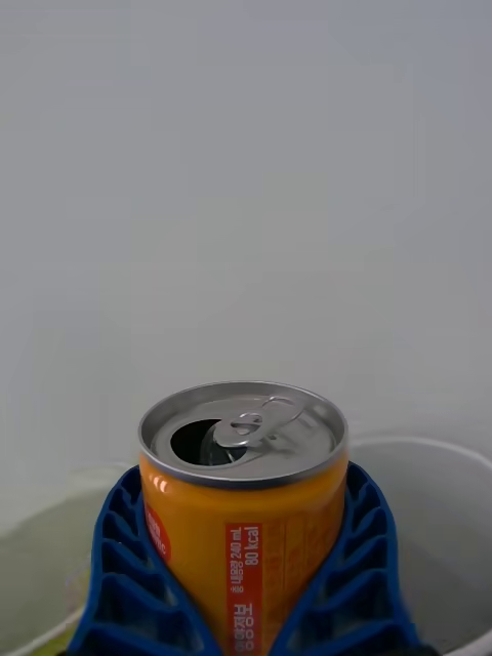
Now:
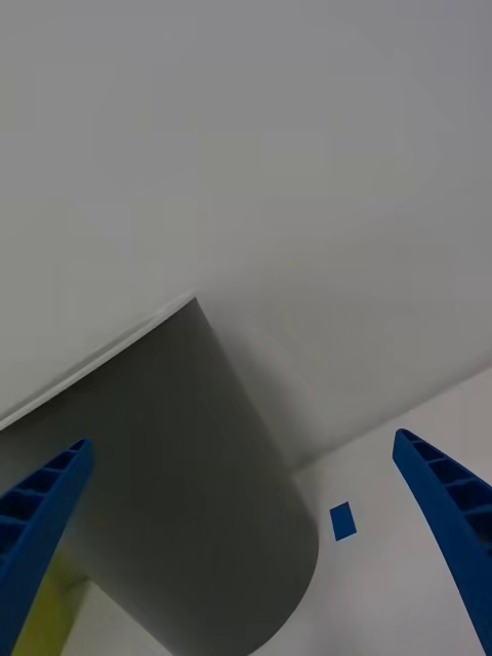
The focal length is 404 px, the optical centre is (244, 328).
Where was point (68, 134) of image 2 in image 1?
[360, 224]
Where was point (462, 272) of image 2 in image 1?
out of view
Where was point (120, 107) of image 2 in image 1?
[433, 210]
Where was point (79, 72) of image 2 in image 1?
[398, 161]
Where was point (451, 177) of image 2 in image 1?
out of view
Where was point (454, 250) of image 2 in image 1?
out of view
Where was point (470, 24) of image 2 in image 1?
out of view
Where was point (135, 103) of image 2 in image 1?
[454, 210]
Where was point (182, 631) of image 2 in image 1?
out of view
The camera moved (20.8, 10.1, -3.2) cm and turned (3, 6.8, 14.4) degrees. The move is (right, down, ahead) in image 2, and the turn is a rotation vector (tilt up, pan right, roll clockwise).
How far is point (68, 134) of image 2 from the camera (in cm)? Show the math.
Same point in image 1: (360, 224)
Lens distortion: small
With the camera's turn undone = (360, 224) rotated by (-3, -6.8, -14.4) degrees = (283, 229)
Disparity in x = 283 - 68 = 215 px
Pixels from centre = 283 - 244 = 39 px
Depth = (focal length × move right - pixels from centre × move ahead) / disparity = (404 × 20.8 - 39 × (-3.2)) / 215 = (8403.2 - (-124.8)) / 215 = 8528 / 215 = 39.7 cm
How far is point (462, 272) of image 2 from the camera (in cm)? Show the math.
Same point in image 1: out of view, so can't triangulate
Depth ≈ 40.1 cm
